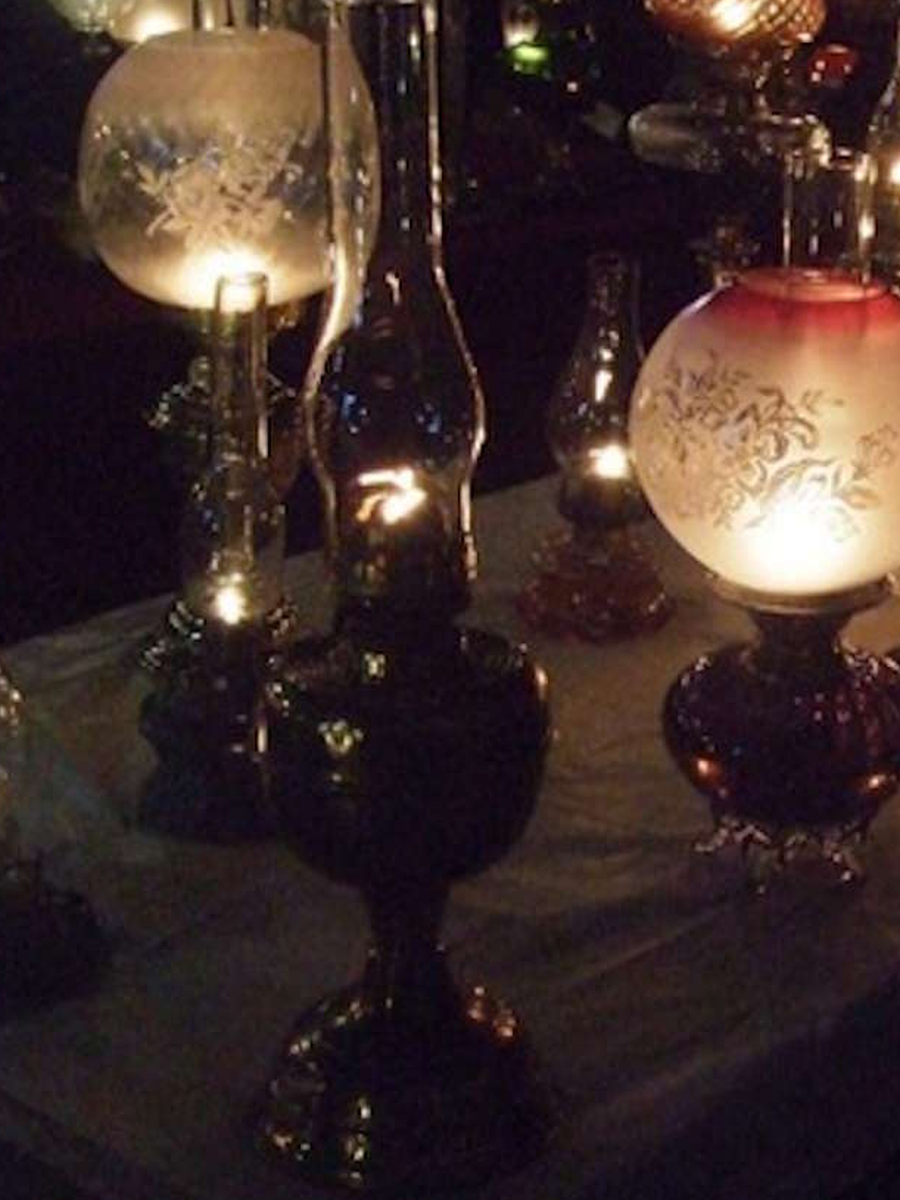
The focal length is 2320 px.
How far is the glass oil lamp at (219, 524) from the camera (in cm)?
141.6
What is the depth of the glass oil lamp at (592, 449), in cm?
164.2
